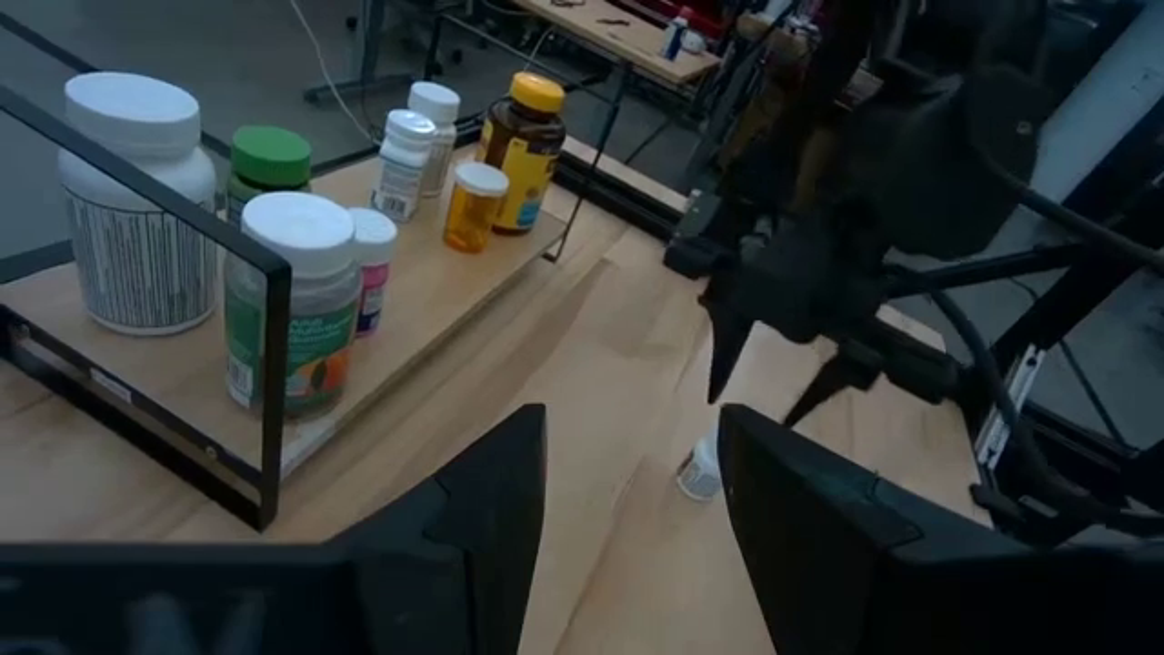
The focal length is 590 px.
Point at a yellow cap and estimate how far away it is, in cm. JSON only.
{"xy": [535, 91], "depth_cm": 50.4}
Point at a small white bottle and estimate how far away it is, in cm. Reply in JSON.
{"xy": [410, 130], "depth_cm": 48.3}
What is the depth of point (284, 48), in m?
2.87
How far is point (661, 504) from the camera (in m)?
0.44
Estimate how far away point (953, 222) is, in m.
0.25
